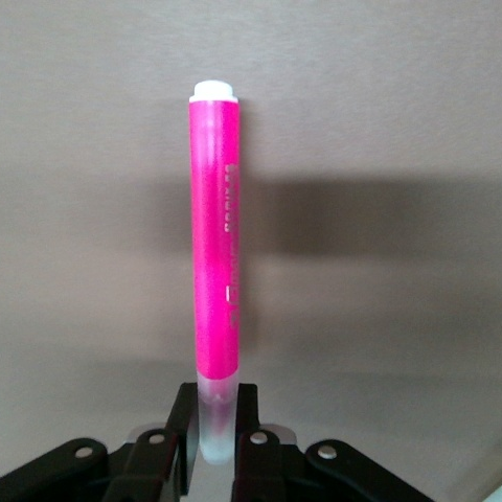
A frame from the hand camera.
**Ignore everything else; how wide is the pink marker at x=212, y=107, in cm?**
1.5 cm, roughly.

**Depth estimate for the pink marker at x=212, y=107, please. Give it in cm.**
It's 11.6 cm away.

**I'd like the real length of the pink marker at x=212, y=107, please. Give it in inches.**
5.2 in.

